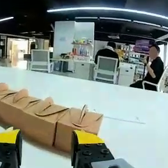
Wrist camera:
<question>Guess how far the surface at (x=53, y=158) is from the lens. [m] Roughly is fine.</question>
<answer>0.25 metres</answer>
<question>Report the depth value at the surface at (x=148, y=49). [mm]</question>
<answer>2662 millimetres</answer>
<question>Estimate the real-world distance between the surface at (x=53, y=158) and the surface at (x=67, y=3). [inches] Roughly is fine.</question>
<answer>162 inches</answer>
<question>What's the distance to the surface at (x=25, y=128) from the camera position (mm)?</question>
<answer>291 millimetres</answer>
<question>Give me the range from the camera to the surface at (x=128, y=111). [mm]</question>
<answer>559 millimetres</answer>
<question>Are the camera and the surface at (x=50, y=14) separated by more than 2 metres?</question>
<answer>Yep</answer>
